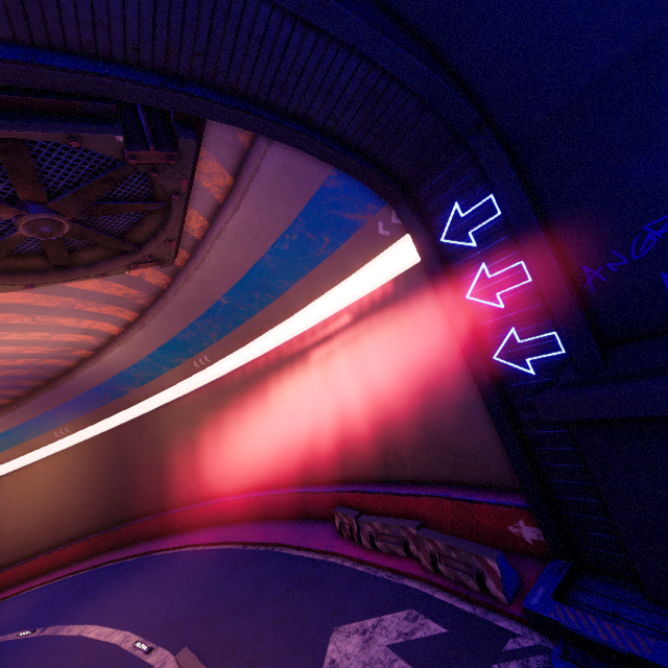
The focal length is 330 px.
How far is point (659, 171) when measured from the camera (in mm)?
4625

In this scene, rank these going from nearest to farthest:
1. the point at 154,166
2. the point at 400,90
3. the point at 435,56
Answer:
the point at 435,56 → the point at 400,90 → the point at 154,166

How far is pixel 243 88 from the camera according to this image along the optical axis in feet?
19.2

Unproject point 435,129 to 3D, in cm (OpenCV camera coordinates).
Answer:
(195, -392, 641)

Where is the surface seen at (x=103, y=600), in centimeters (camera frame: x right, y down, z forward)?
(-1074, 1244, 1559)

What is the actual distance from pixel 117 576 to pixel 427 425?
63.3ft

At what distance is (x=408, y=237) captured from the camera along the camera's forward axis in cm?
912

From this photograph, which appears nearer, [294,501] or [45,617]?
[294,501]

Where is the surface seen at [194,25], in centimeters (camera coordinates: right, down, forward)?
(-201, -445, 482)

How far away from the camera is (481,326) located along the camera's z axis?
24.1 ft

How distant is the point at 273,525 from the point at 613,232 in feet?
54.6

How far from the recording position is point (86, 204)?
6.86 meters

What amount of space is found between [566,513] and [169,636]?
12.5 m

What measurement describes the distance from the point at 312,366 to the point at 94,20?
10916 millimetres

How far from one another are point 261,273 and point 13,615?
2421 centimetres

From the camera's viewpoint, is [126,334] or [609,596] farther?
[126,334]

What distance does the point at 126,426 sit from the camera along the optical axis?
22.4m

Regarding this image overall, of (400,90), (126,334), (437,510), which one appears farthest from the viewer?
(126,334)

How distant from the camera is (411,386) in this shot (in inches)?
403

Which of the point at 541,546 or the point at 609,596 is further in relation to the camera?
the point at 541,546

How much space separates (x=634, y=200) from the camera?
4906 millimetres

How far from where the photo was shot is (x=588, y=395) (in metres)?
5.46

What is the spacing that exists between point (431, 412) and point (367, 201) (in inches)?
245
